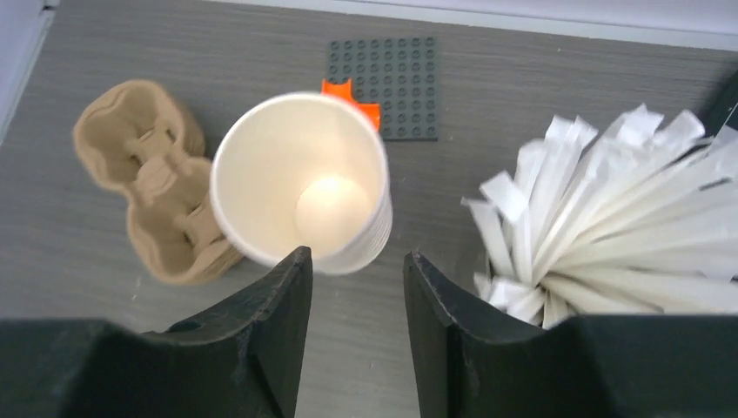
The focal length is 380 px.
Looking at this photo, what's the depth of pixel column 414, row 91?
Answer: 42.6 cm
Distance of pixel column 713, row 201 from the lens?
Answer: 18.0 cm
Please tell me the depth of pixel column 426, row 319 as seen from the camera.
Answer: 9.3 cm
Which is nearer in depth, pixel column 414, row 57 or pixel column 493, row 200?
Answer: pixel column 493, row 200
